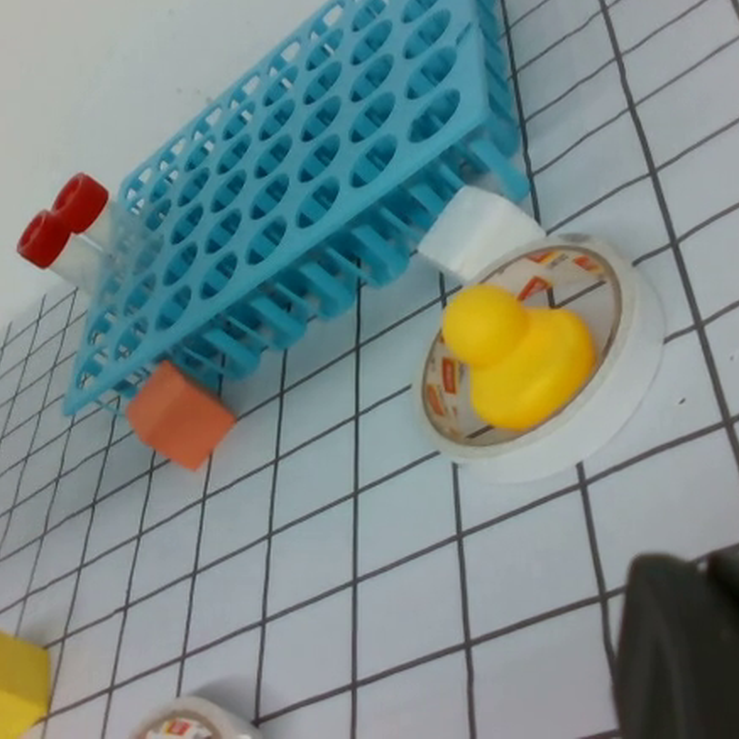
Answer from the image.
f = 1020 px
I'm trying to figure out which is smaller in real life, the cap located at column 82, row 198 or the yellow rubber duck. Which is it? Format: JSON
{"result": "cap"}

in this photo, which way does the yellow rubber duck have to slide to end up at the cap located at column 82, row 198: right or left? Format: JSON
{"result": "left"}

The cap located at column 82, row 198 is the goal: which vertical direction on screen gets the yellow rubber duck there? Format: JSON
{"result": "up"}

